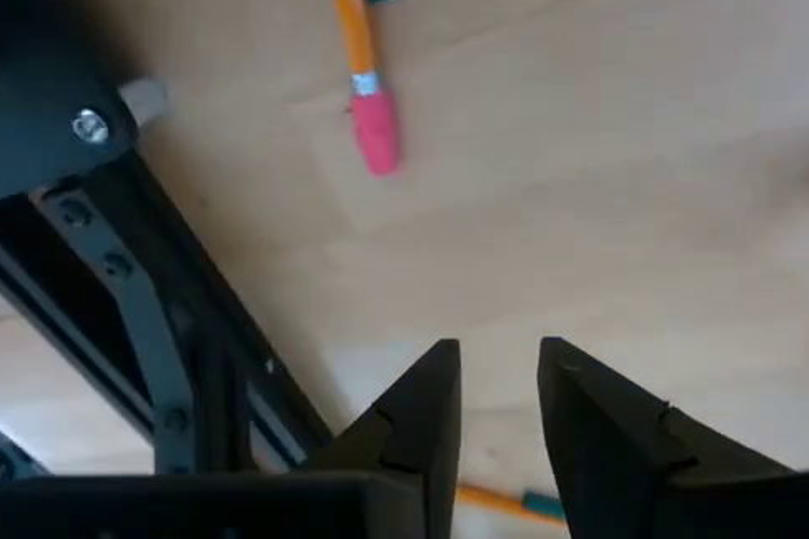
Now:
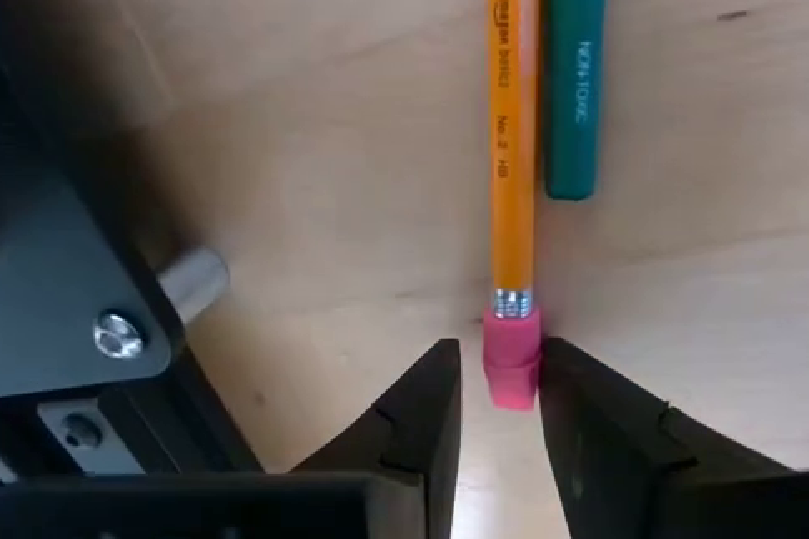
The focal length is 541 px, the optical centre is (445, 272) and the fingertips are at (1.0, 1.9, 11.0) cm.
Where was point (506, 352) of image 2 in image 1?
[364, 123]
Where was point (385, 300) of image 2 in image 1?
[282, 104]
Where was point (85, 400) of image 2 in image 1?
[73, 188]
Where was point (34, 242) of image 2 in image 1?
[23, 60]
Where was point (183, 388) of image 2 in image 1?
[141, 185]
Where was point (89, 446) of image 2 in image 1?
[80, 223]
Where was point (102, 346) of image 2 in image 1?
[78, 131]
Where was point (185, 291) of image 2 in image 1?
[137, 101]
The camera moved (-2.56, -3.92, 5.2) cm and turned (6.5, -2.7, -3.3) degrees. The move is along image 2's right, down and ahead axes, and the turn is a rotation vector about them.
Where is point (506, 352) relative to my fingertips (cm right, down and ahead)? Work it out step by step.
In image 1: (364, 123)
Lens distortion: small
With the camera's turn undone = (364, 123) rotated by (-6.5, 2.7, 3.3) degrees = (398, 184)
Shift in y = 184 - 352 = -168 px
Pixels from centre = 184 - 272 = -88 px
Depth = (focal length · move down - pixels from centre · move ahead) / shift = (541 · (-3.92) - (-88) · 5.2) / (-168) = (-2120.72 - (-457.6)) / (-168) = -1663.12 / (-168) = 9.9 cm
Right of the camera = (x - centre x) · depth / focal length = (506 - 445) · 9.9 / 541 = 1.1 cm
Down from the camera = (y - centre y) · depth / focal length = (352 - 272) · 9.9 / 541 = 1.5 cm
Offset = (right, down, depth) - fingertips = (1.1, 1.5, 9.9) - (1.0, 1.9, 11.0) = (0.1, -0.4, -1.1) cm
Is that point where the fingertips would close? yes
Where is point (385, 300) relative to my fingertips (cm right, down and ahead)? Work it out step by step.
In image 1: (282, 104)
Lens distortion: small
With the camera's turn undone = (282, 104) rotated by (-6.5, 2.7, 3.3) degrees = (321, 163)
Shift in y = 163 - 300 = -137 px
Pixels from centre = 163 - 272 = -109 px
Depth = (focal length · move down - pixels from centre · move ahead) / shift = (541 · (-3.92) - (-109) · 5.2) / (-137) = (-2120.72 - (-566.8)) / (-137) = -1553.92 / (-137) = 11.3 cm
Right of the camera = (x - centre x) · depth / focal length = (385 - 445) · 11.3 / 541 = -1.3 cm
Down from the camera = (y - centre y) · depth / focal length = (300 - 272) · 11.3 / 541 = 0.6 cm
Offset = (right, down, depth) - fingertips = (-1.3, 0.6, 11.3) - (1.0, 1.9, 11.0) = (-2.3, -1.3, 0.3) cm
Is that point where the fingertips would close? maybe
